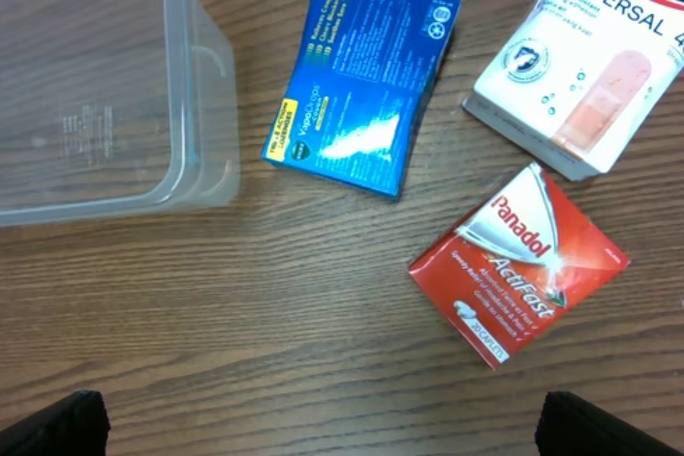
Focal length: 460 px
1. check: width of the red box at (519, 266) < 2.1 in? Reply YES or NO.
NO
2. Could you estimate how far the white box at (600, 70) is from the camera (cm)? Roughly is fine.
22 cm
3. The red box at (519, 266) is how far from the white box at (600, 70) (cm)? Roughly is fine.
10 cm
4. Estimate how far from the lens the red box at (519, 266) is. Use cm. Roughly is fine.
23 cm
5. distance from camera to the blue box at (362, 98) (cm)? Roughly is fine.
25 cm
